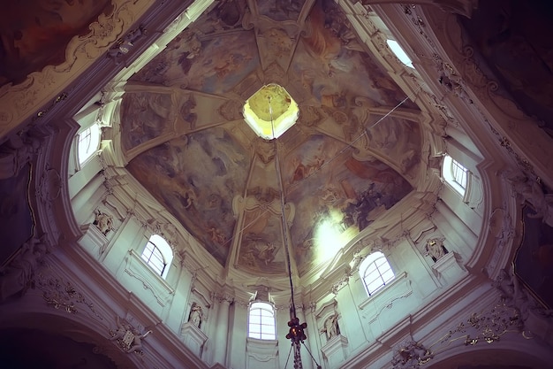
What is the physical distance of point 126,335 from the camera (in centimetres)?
1072

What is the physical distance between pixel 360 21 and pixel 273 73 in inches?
229

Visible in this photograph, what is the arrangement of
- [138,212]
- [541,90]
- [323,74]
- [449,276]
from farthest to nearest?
[323,74], [138,212], [449,276], [541,90]

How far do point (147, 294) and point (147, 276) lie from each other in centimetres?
64

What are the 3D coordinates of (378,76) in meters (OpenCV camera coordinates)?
(3.20, -3.38, 16.39)

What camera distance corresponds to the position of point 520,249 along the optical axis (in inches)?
408

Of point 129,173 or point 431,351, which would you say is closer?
point 431,351

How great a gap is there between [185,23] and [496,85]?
8026 mm

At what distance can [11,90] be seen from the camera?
323 inches

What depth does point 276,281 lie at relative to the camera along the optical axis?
55.3 feet

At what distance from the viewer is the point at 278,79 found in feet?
62.7

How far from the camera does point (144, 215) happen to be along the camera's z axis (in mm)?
15367

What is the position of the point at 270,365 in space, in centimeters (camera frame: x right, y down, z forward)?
(-15, 467, 1348)

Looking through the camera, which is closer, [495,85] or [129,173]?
[495,85]

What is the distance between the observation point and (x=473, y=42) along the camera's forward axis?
8.76 m

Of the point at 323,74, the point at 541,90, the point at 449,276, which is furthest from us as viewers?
the point at 323,74

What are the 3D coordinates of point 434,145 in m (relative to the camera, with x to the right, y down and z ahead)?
(4.47, -1.10, 14.83)

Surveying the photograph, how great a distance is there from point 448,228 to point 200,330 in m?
7.04

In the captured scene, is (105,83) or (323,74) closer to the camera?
(105,83)

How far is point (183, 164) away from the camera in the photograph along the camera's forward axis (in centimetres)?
1817

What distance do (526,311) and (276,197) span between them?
10.9m

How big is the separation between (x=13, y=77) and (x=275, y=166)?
12499mm

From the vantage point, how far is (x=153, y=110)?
17.0 metres
